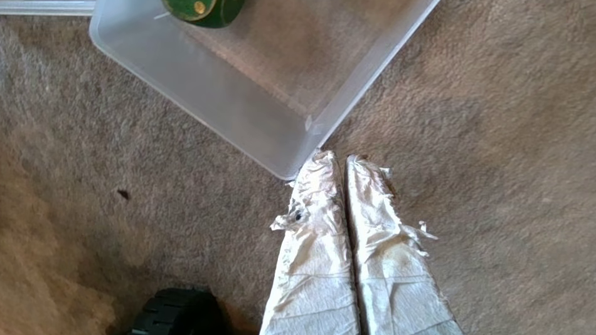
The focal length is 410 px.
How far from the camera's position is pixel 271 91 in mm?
368

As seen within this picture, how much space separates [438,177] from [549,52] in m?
0.129

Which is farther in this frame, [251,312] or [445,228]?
[251,312]

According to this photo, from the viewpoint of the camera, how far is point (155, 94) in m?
0.403

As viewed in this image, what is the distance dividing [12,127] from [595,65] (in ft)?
1.938

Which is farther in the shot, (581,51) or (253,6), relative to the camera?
(253,6)

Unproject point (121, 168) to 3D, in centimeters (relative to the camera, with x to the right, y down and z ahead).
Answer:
(-20.5, 0.2, 47.0)

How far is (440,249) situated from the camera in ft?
1.299

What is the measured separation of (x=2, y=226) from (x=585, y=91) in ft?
2.431

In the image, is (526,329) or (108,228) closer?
(526,329)

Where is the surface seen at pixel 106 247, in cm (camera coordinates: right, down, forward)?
(-26.5, 11.2, 55.5)

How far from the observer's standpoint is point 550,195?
0.337 meters

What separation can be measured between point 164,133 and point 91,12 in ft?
0.411

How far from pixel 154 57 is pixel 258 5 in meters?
0.093

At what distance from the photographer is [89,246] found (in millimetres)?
565

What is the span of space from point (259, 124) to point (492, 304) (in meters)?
0.304

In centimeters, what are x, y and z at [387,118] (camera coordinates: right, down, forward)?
(7.7, -4.2, 34.9)

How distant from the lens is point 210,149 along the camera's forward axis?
0.418 m

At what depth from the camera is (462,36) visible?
302 mm

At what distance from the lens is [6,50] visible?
43.2 centimetres

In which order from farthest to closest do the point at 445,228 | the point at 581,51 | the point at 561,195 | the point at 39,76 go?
the point at 39,76
the point at 445,228
the point at 561,195
the point at 581,51

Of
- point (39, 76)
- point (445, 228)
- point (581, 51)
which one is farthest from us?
point (39, 76)

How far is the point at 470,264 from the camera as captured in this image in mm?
393
